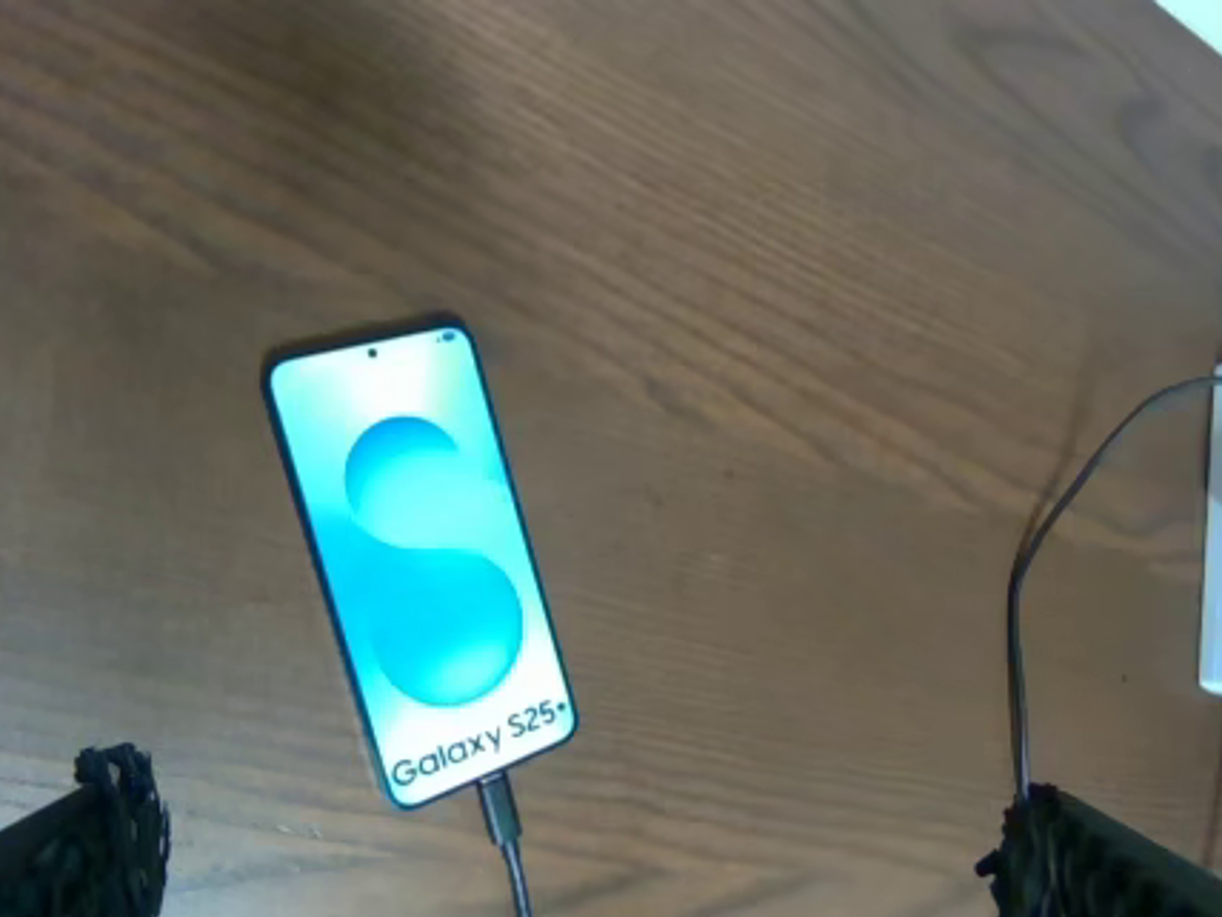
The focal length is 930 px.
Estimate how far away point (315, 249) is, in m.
0.31
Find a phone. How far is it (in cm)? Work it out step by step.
Pixel: (375, 395)
Opposite edges: (358, 331), (485, 773)
Apparent size = √((485 − 358)² + (773 − 331)²) = 460 px
True size ≈ 15.9 cm
Distance = focal length × true size ÷ apparent size = 930 × 15.9 ÷ 460 = 32.1 cm
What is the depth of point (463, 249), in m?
0.34
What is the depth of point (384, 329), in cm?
32.4
